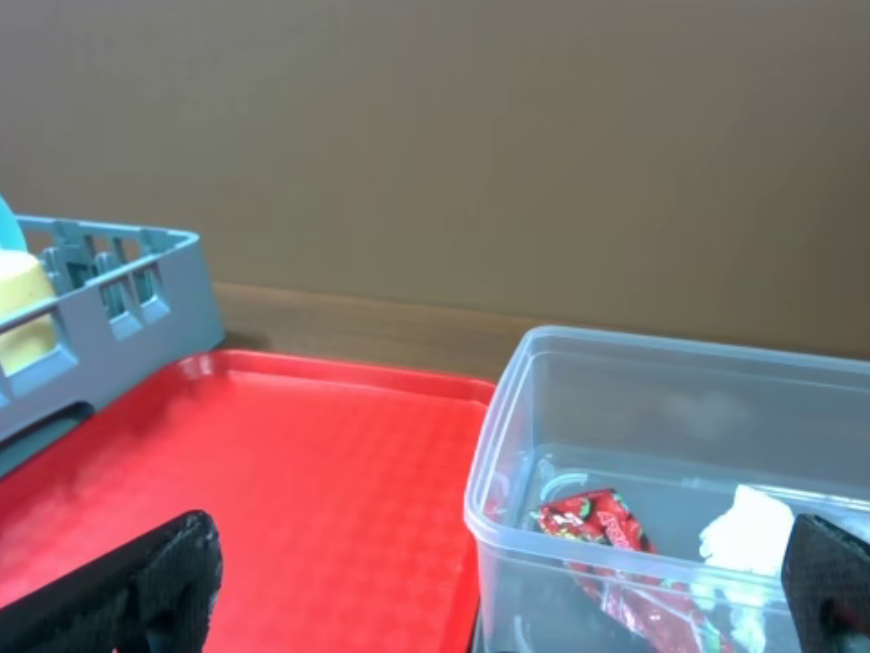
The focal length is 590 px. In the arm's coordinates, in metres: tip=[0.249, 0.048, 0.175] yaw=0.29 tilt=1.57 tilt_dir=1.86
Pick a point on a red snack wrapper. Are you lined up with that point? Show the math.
Red snack wrapper: pixel (589, 517)
Spot straight below the gripper: below the image
Error right in the image: about 0.058 m
Error up in the image: about 0.192 m
Image right, in the arm's axes = (cos(yaw), sin(yaw)) = (cos(0.29), sin(0.29)) = (0.958, 0.286)
Image up, in the arm's axes = (-sin(yaw), cos(yaw)) = (-0.286, 0.958)
Move = error right * image right + error up * image up = 0.058 * (0.958, 0.286) + 0.192 * (-0.286, 0.958) = (0.001, 0.201) m
Target = tip + move = (0.249, 0.048) + (0.001, 0.201) = (0.250, 0.249) m
Distance to move = sqrt(0.001^2 + 0.201^2) = 0.201 m
Lined up (within 0.02 m)? 0.201 >= 0.02, so no
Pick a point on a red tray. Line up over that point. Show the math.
Red tray: pixel (316, 450)
Spot straight below the gripper: below the image
Error right in the image: about -0.123 m
Error up in the image: about 0.264 m
Image right, in the arm's axes = (cos(yaw), sin(yaw)) = (cos(0.29), sin(0.29)) = (0.958, 0.286)
Image up, in the arm's axes = (-sin(yaw), cos(yaw)) = (-0.286, 0.958)
Move = error right * image right + error up * image up = -0.123 * (0.958, 0.286) + 0.264 * (-0.286, 0.958) = (-0.193, 0.218) m
Target = tip + move = (0.249, 0.048) + (-0.193, 0.218) = (0.056, 0.266) m
Distance to move = sqrt((-0.193)^2 + 0.218^2) = 0.291 m
Lined up before the move (within 0.02 m)? 0.291 >= 0.02, so no
